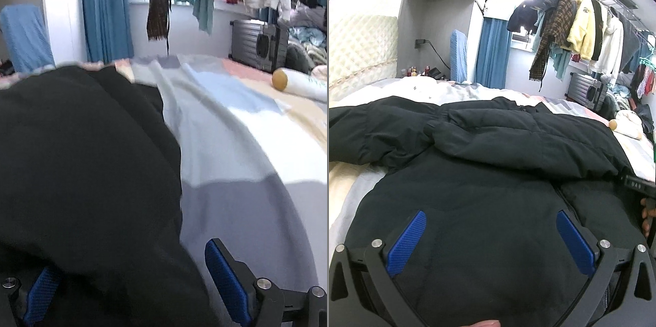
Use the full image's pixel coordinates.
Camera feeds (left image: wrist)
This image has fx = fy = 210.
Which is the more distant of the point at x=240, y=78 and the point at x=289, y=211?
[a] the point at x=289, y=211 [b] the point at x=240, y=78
[b]

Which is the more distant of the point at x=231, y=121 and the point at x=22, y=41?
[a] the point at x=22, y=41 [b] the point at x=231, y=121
[a]

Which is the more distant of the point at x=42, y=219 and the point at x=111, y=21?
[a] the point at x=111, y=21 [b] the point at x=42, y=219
[a]

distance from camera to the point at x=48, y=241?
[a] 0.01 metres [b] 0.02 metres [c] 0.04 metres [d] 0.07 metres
[d]

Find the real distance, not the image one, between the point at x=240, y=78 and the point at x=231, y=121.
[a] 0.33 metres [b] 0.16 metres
[a]

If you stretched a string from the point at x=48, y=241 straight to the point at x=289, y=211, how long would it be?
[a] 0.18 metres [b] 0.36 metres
[a]

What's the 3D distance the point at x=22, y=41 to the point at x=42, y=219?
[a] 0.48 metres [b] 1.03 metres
[b]

